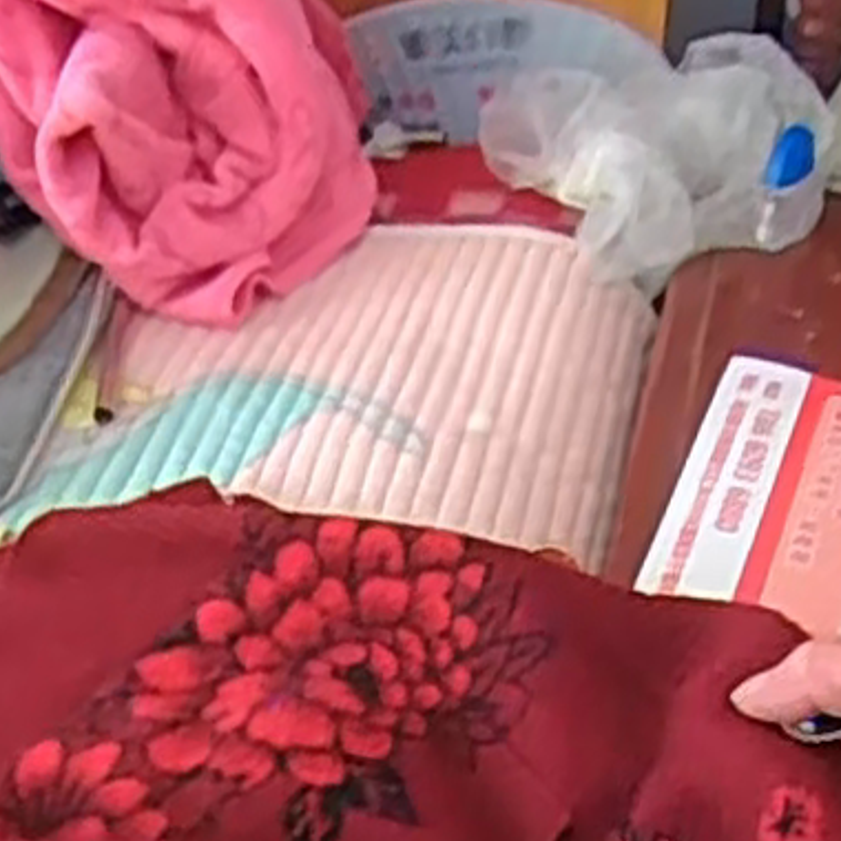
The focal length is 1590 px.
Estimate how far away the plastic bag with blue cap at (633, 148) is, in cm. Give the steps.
Opposite edges: (478, 137), (832, 137)
True size ≈ 16.7 cm
Apparent size = 832 - 478 = 354 px
Depth = focal length × true size / apparent size = 1590 × 16.7 / 354 = 75.0 cm
